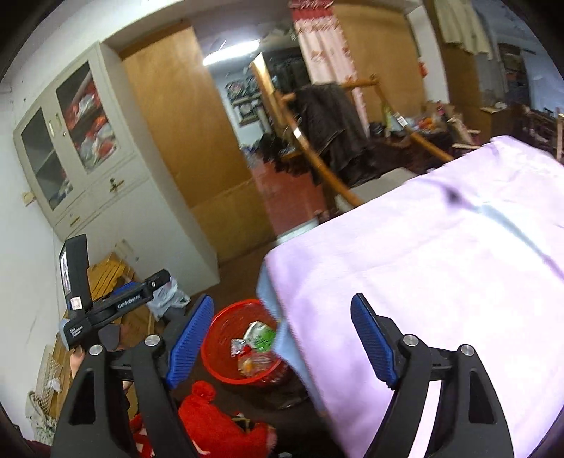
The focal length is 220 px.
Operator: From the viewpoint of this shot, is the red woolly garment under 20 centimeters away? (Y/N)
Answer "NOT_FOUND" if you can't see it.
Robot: N
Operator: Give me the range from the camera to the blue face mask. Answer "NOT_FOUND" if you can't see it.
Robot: NOT_FOUND
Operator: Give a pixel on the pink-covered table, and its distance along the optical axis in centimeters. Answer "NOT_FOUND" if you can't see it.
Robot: (441,268), 21.5 centimeters
